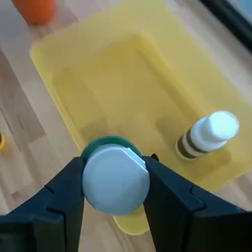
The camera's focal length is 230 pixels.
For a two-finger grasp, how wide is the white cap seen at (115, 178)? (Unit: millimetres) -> 26 millimetres
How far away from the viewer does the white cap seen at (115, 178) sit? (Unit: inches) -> 3.5 inches
